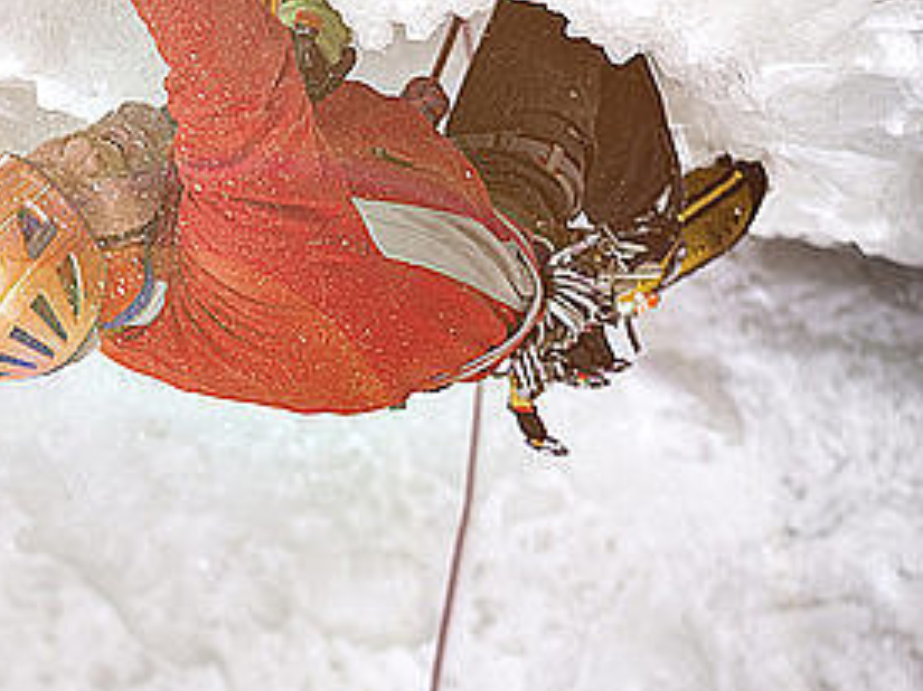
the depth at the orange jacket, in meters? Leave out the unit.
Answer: 2.67
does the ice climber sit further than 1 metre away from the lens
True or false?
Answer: true
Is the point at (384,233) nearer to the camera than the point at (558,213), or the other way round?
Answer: point at (384,233)
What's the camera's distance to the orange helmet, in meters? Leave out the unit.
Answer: 2.47
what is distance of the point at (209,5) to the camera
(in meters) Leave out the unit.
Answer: 2.43
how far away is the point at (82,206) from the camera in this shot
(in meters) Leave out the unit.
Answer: 2.54
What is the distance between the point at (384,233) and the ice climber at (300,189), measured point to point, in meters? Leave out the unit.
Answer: 0.17
